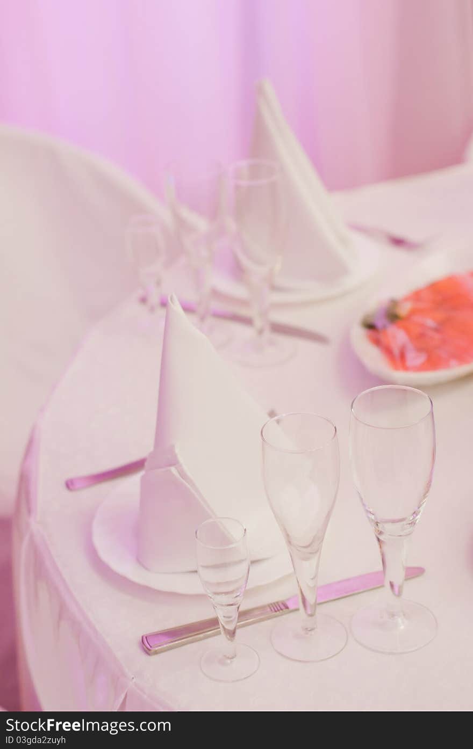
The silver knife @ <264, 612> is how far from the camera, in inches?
38.2 in
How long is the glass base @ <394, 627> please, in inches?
2.3 in
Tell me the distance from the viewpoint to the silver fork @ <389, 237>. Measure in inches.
62.2 in
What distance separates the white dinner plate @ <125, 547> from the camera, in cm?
104.0 cm
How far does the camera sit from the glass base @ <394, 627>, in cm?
94.9 cm
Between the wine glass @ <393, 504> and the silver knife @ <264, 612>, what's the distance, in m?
0.131 m
